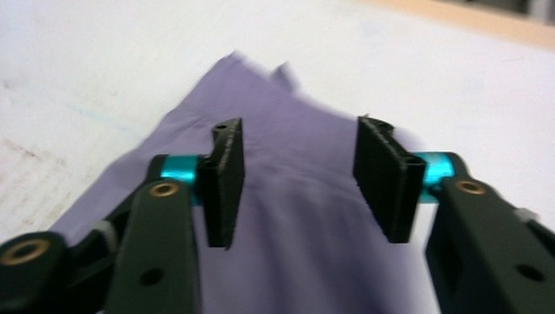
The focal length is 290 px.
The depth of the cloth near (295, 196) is 158 millimeters.
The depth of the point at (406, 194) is 80 millimeters.
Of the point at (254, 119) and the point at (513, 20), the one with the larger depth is the point at (513, 20).
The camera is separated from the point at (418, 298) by 131 millimeters.
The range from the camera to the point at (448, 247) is 67 millimeters.
